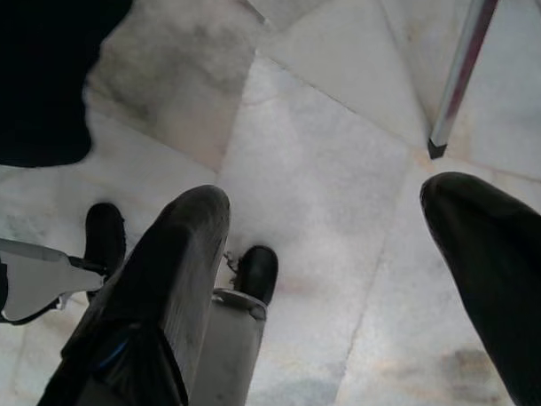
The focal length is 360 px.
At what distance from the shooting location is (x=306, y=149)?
630 mm

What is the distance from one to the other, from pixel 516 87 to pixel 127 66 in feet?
2.233

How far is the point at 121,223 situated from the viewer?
2.125 feet

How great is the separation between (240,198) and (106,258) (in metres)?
0.250

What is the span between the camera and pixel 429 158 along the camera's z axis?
0.621 meters

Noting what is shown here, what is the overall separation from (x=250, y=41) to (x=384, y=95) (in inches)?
9.98

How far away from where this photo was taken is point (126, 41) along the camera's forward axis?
636 mm

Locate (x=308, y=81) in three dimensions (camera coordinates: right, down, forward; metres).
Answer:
(0.066, -0.213, 0.626)

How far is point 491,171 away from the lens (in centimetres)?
61.8

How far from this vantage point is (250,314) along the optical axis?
299 millimetres

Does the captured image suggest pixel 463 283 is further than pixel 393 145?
No

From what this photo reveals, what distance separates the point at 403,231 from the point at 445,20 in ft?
1.217

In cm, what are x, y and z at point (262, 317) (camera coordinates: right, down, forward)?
(-0.7, 9.9, 31.3)

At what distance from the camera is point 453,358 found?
2.103 ft

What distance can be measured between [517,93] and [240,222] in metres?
0.526

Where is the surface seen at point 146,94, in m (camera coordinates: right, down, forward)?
(-0.221, -0.194, 0.638)

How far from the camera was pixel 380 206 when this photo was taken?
0.629 meters

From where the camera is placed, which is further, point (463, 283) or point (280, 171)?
point (280, 171)

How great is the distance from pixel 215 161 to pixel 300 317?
1.036 ft

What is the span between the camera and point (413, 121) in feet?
2.033
